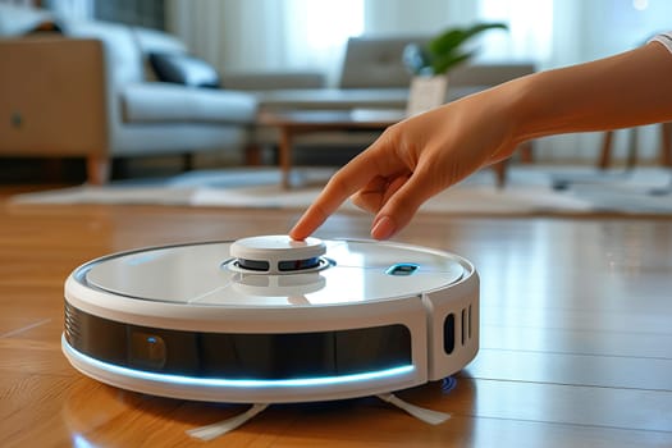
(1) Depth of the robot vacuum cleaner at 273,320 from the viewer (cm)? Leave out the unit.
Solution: 104.5
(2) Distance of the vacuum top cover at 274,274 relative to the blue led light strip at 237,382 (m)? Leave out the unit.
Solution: 0.117
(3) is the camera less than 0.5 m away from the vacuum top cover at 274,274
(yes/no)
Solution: no
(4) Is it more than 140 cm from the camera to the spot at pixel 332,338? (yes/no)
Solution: no
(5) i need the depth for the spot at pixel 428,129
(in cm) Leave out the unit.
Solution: 109.3
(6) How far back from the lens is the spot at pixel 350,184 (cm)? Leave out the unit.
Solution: 111.5
